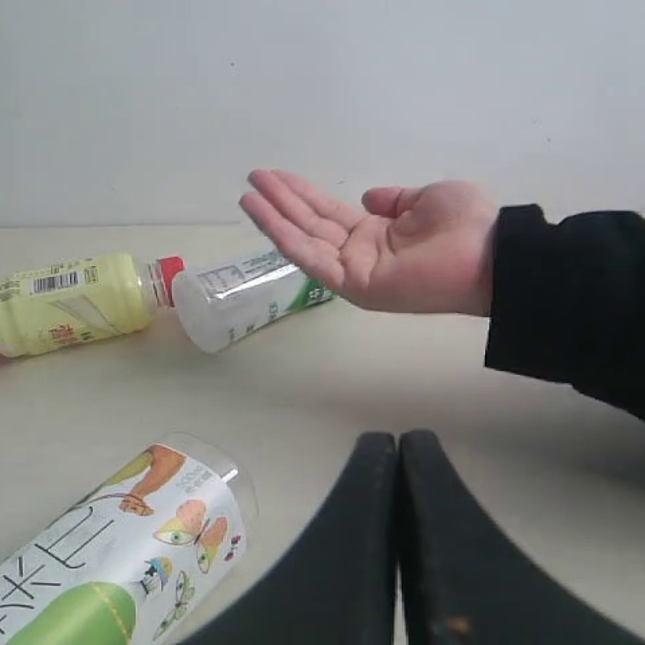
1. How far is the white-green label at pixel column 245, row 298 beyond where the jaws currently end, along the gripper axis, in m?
Roughly 0.356 m
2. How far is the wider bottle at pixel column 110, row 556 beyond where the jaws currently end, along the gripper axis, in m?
Roughly 0.120 m
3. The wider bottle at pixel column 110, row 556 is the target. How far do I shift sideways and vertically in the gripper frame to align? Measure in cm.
Left 11.4 cm, down 12.2 cm
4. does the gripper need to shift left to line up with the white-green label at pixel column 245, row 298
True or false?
True
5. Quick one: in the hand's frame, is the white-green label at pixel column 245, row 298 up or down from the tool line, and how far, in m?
Down 0.097 m
